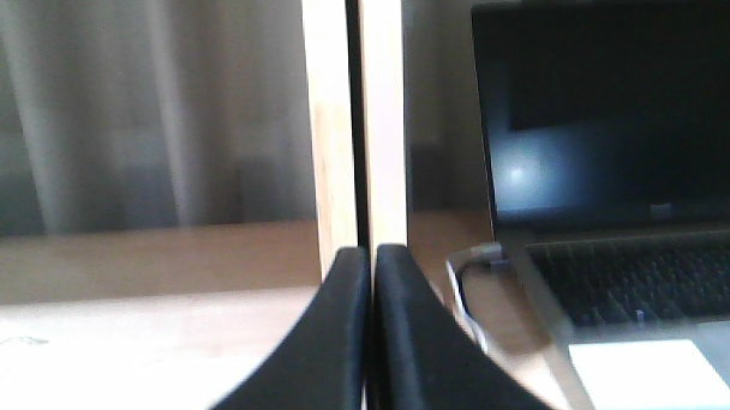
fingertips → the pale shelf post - 16.1cm
